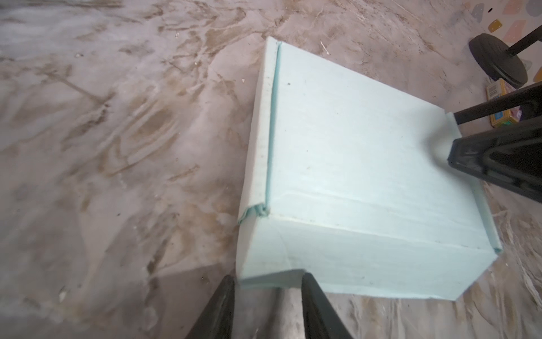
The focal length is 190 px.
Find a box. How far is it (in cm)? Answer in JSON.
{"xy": [358, 208], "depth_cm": 9.4}
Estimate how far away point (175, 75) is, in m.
0.135
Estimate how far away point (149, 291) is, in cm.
9.0
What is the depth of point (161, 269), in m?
0.094
